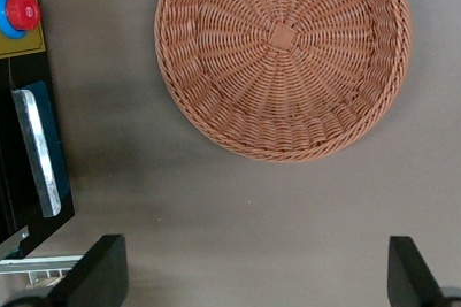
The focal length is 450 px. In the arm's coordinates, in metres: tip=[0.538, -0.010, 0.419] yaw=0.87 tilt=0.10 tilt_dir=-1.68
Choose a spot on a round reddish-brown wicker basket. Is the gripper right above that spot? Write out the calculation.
Round reddish-brown wicker basket: pixel (284, 20)
Spot straight below the gripper: (309, 70)
Gap right in the image ~ -0.029 m
Gap up in the image ~ 0.062 m
Image right, in the arm's axes = (cos(yaw), sin(yaw)) = (cos(0.87), sin(0.87)) = (0.645, 0.764)
Image up, in the arm's axes = (-sin(yaw), cos(yaw)) = (-0.764, 0.645)
Move = gap right * image right + gap up * image up = -0.029 * (0.645, 0.764) + 0.062 * (-0.764, 0.645) = (-0.066, 0.018) m
New position = tip + move = (0.538, -0.010) + (-0.066, 0.018) = (0.472, 0.008) m
Length of the move = sqrt((-0.066)**2 + 0.018**2) = 0.068 m
Lined up (within 0.02 m)? 0.068 >= 0.02, so no
